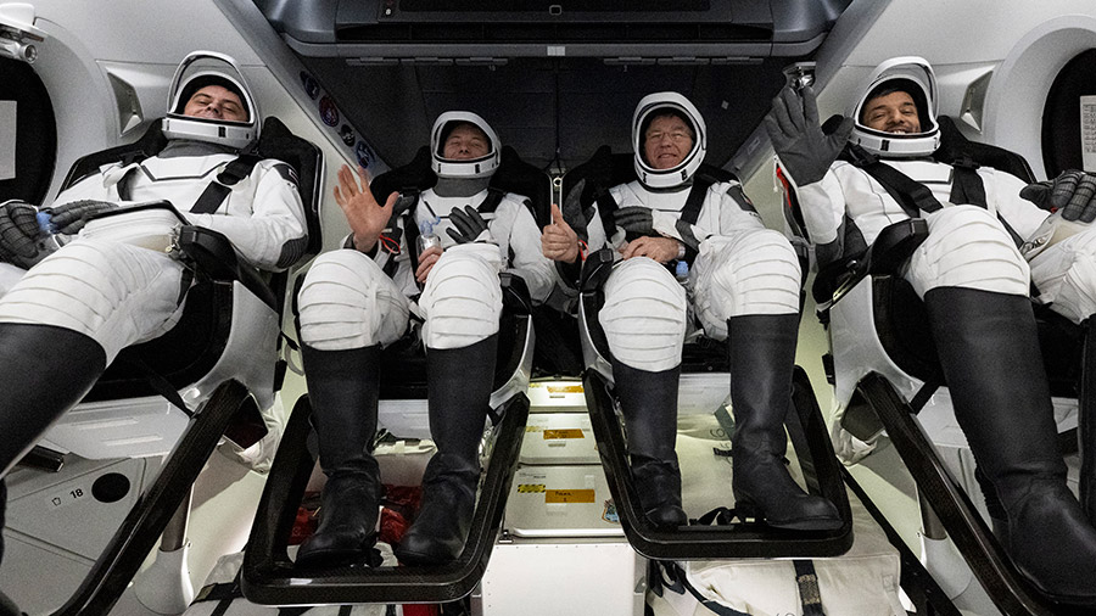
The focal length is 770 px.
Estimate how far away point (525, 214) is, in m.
2.294
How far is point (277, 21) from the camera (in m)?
2.523
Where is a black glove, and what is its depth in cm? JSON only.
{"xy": [803, 135], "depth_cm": 178.2}
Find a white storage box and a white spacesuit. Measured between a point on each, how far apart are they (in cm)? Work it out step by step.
White storage box: pixel (562, 503), depth ≈ 214.3 cm
White spacesuit: pixel (448, 335), depth ≈ 163.2 cm
Difference across the image ≈ 54.8 cm
Depth difference = 214.3 − 163.2 = 51.1 cm
Total distance = √(difference across the image² + depth difference²) = √(54.8² + 51.1²) = 74.9 cm
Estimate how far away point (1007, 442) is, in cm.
144.4
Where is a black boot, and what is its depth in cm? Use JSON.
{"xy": [454, 452], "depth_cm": 161.4}
